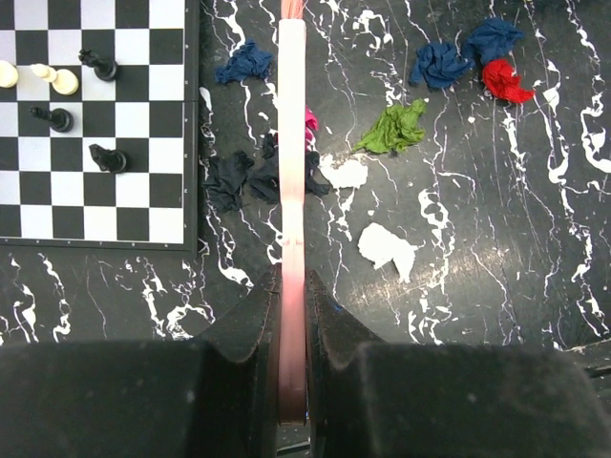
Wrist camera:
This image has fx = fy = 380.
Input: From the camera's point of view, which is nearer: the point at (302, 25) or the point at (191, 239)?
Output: the point at (302, 25)
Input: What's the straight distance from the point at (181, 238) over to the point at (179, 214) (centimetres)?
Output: 2.5cm
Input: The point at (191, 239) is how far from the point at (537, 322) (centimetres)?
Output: 36.7cm
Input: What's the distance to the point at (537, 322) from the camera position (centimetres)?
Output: 38.2cm
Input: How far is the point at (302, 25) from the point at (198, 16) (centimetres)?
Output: 28.2cm
